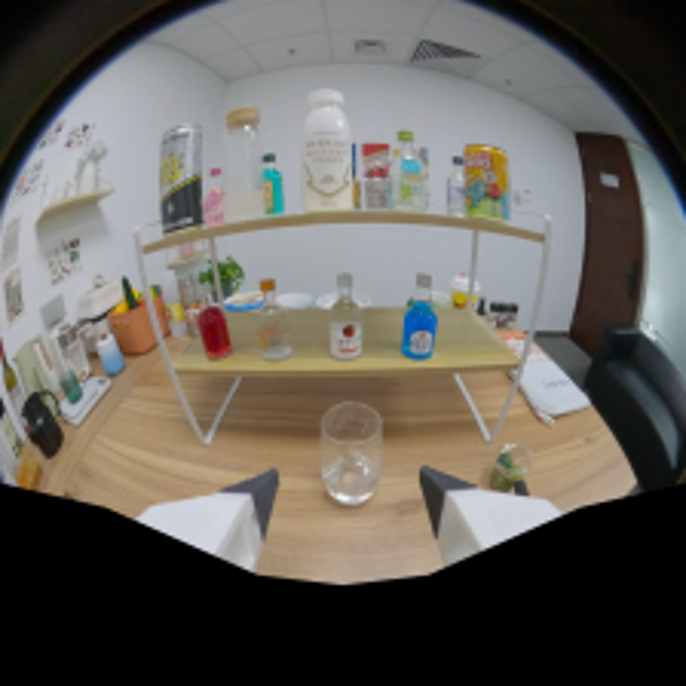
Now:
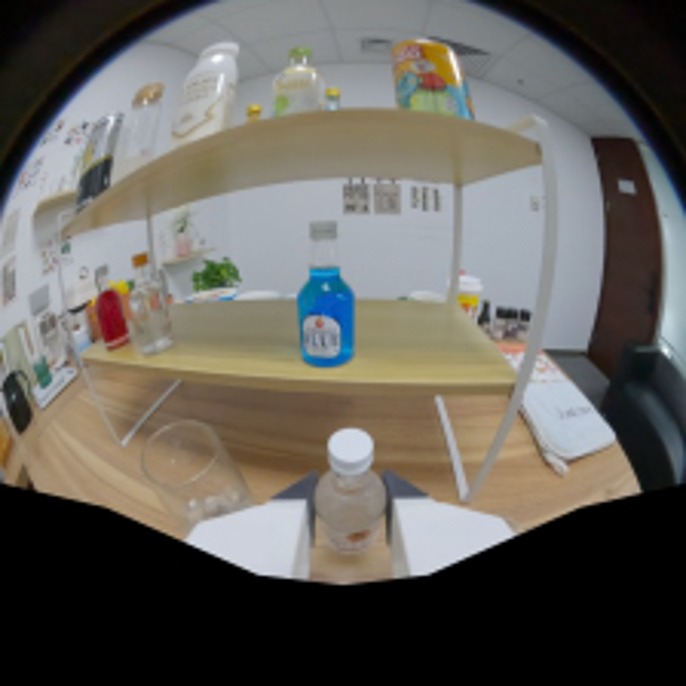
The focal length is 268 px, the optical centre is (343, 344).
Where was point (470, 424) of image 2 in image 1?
[482, 393]
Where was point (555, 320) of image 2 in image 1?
[537, 304]
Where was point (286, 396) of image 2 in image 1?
[343, 383]
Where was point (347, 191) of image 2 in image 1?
hidden
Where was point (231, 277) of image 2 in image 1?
[237, 277]
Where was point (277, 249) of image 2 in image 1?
[272, 246]
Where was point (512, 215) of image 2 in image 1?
hidden
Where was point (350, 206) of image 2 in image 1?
hidden
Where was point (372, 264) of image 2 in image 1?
[364, 258]
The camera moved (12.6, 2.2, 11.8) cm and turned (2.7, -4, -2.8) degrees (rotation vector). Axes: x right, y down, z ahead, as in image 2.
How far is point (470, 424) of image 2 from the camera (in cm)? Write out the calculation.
Match in image 1: (482, 393)
Lens distortion: too large to triangulate
Depth ≈ 34.4 cm
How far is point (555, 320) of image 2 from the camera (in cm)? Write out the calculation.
Match in image 1: (537, 304)
Lens distortion: too large to triangulate
Depth ≈ 188.3 cm
